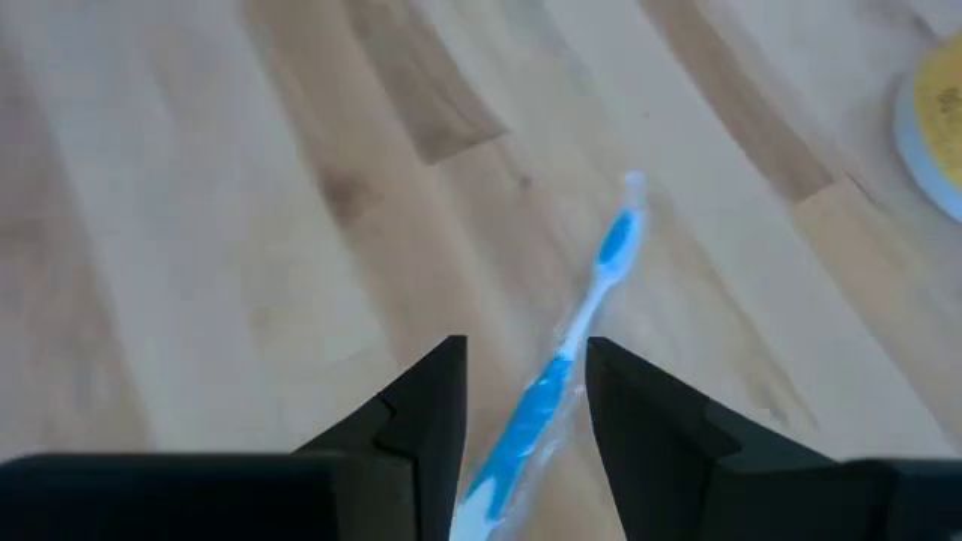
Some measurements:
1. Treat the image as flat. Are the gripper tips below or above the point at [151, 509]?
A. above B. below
A. above
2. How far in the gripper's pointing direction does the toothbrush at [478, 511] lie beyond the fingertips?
3.0cm
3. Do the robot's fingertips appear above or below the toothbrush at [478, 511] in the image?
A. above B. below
A. above
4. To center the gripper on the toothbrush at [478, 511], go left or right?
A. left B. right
A. left
